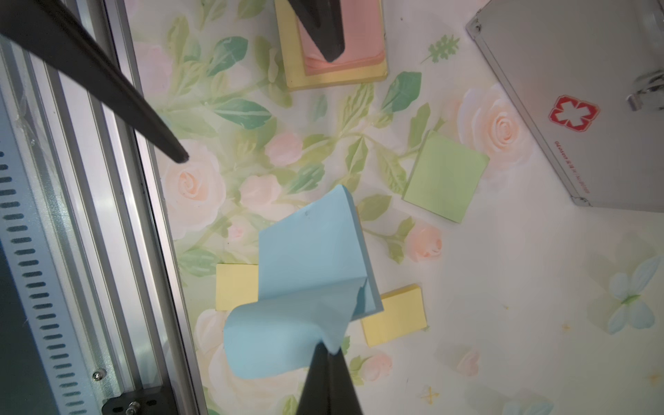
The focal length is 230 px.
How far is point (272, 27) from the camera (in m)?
0.23
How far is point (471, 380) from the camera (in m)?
0.33
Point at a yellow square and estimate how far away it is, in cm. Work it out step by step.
Pixel: (402, 319)
Opposite edges: (362, 325), (423, 305)
Size in pixels = √((423 − 362)² + (325 − 305)²) = 64 px
Real size ≈ 7.8 cm
Depth = focal length × real size ÷ size in pixels = 230 × 7.8 ÷ 64 = 28.0 cm
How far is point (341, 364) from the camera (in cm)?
7.9
